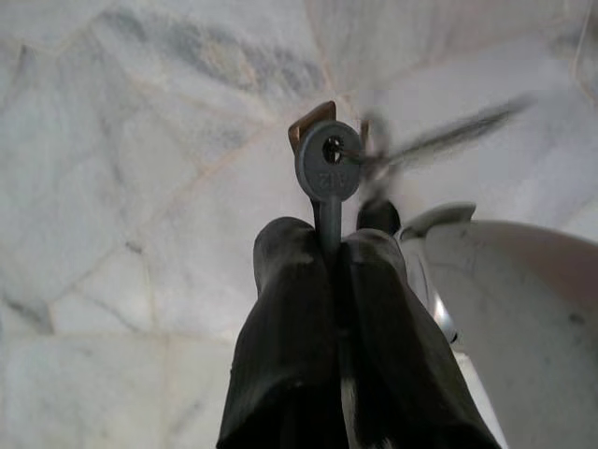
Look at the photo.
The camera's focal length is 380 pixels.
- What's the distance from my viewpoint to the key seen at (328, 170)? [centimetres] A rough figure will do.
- 8 cm
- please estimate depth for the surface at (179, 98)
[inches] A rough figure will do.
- 25 in
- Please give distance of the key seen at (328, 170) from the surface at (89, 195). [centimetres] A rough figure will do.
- 69 cm
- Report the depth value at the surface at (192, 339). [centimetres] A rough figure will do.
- 66 cm
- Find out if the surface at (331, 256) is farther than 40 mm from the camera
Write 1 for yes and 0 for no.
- 1
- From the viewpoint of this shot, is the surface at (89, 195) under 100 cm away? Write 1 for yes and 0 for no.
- 1
